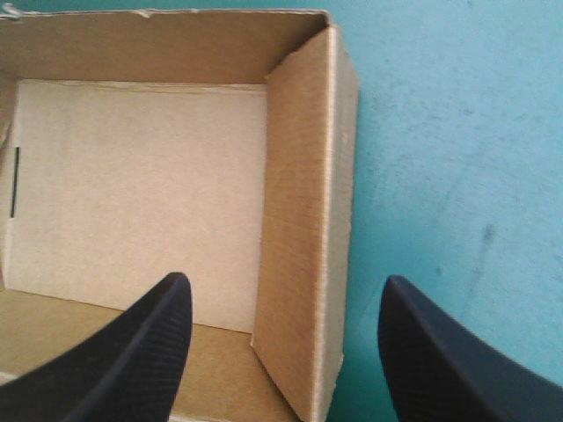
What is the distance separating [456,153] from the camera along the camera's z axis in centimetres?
27.8

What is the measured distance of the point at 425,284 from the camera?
28.0 centimetres

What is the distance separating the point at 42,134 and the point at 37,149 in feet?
0.04

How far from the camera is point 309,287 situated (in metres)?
0.21

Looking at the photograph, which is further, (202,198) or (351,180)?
(202,198)

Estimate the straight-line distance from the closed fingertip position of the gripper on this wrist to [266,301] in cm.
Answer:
15.9

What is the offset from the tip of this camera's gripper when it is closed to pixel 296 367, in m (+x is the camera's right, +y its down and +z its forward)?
(0.006, 0.056, 0.096)

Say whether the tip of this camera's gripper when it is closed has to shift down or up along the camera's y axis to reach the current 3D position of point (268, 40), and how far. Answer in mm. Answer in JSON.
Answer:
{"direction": "up", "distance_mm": 114}

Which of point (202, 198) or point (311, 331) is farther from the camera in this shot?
point (202, 198)

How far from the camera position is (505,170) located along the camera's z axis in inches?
10.63

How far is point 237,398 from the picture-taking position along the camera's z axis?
0.23 m

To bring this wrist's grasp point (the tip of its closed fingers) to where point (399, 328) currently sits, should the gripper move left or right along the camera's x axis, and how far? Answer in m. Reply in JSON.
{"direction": "right", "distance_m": 0.027}

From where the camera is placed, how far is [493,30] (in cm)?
27.5

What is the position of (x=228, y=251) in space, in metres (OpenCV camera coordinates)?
(-0.038, 0.045, 0.315)

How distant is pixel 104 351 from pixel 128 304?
27.5 centimetres

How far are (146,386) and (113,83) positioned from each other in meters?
0.30

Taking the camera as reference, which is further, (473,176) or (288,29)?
(473,176)

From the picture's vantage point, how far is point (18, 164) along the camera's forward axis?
36.5 centimetres

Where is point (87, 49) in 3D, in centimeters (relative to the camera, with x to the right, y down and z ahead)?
(-12.4, -9.1, 28.2)

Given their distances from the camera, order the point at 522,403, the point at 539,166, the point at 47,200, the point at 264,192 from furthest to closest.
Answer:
the point at 47,200 → the point at 264,192 → the point at 539,166 → the point at 522,403

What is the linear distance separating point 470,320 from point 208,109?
0.23m

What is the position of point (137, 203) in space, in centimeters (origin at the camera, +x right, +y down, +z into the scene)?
(-11.0, 1.0, 33.6)

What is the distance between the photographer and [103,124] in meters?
0.35

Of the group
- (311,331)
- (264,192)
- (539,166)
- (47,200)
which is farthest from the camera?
(47,200)

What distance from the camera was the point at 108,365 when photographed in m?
0.07

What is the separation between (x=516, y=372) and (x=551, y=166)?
228mm

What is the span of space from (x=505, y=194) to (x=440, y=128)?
0.06 m
